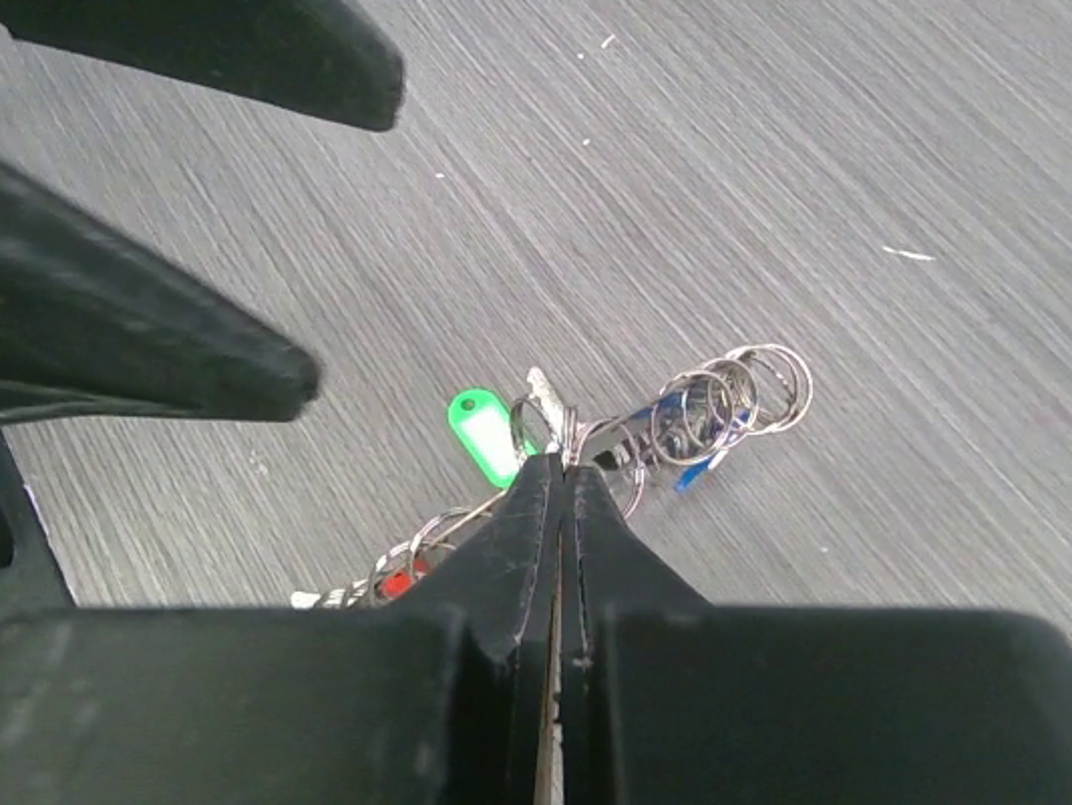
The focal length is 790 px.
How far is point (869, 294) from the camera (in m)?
0.351
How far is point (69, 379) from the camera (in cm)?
9.7
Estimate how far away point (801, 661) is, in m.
0.033
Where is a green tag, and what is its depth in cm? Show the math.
Position in the image: (479, 415)
Opposite edges: (470, 450), (509, 422)
Apparent span = sqrt((509 - 470)**2 + (450 - 422)**2) = 48 px
Actual span ~ 1.9 cm
Distance from the camera = focal length * actual span / apparent span = 790 * 1.9 / 48 = 31.3 cm
